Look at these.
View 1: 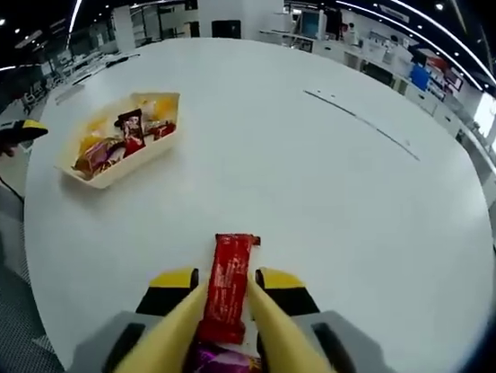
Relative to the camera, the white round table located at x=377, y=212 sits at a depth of 18.0 cm.
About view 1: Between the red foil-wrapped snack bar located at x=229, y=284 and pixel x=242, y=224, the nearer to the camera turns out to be the red foil-wrapped snack bar located at x=229, y=284.
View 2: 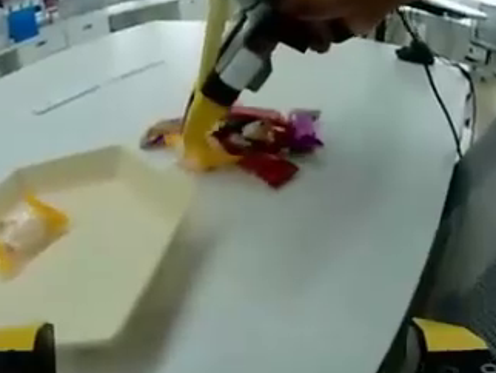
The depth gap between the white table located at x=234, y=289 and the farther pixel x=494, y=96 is 229.2 cm.
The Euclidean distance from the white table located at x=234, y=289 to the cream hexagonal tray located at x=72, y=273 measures 11.6 cm.
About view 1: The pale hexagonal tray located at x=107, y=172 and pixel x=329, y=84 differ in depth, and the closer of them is the pale hexagonal tray located at x=107, y=172.
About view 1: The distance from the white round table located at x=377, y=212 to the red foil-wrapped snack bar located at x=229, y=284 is 17.7 cm.
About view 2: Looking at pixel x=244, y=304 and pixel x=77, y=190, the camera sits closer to pixel x=244, y=304.
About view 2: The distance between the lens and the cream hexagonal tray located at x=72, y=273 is 20.2 cm.
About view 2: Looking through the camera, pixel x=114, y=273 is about 20.4 cm away.
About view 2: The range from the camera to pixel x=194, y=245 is 23.0 cm.
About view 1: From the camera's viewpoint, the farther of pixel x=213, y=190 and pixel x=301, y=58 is pixel x=301, y=58.
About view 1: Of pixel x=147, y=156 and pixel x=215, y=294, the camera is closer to pixel x=215, y=294.
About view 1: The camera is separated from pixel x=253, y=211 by 17.4 cm.
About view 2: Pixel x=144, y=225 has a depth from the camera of 24.1 cm.
